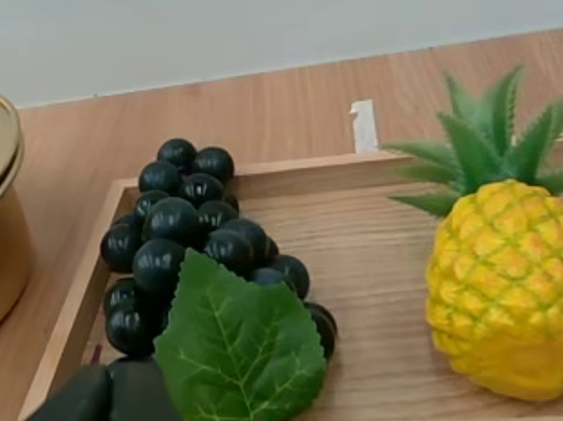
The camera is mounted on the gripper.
> If I drew a straight line from the point at (76, 233) to the point at (330, 170), how long would it be? Report lengths in centimeters. Answer in JSON.
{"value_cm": 14.0}
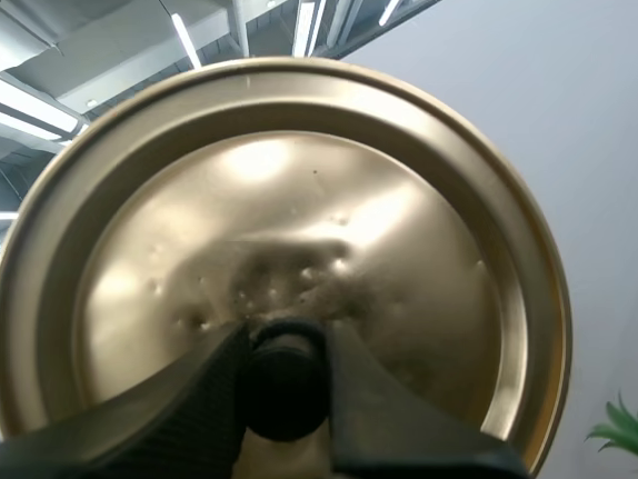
> If I drew a straight line from the point at (506, 16) to the point at (270, 16), how long would it be? Report lengths in centimeters. Answer in JSON.
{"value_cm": 435.8}
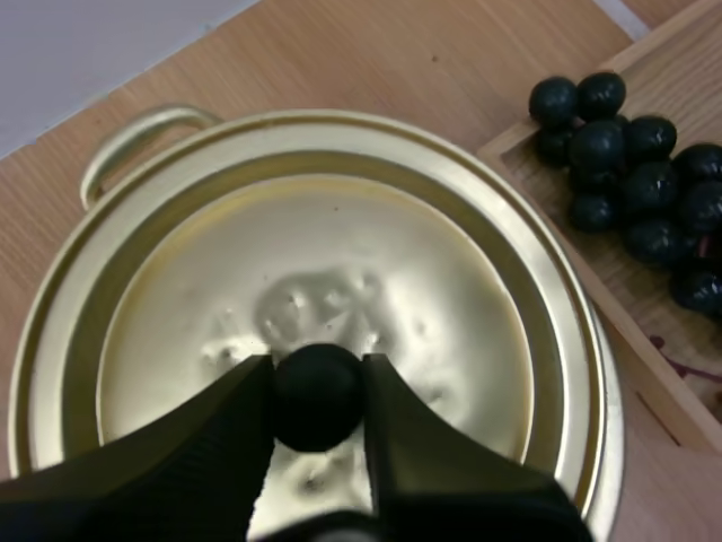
> If I drew a straight line from the black knob at (318, 410) to the point at (51, 387), how long would it be? Report lengths in centimeters. Answer in JSON.
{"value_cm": 8.4}
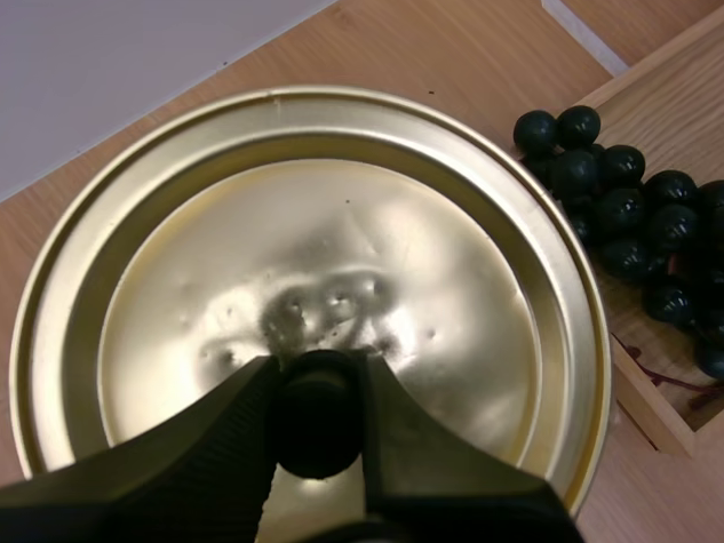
> If I drew a straight line from the lid at (341, 260) to the grapes at (637, 225), how long would it be? Report lengths in centimeters. Answer in JSON.
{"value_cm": 13.2}
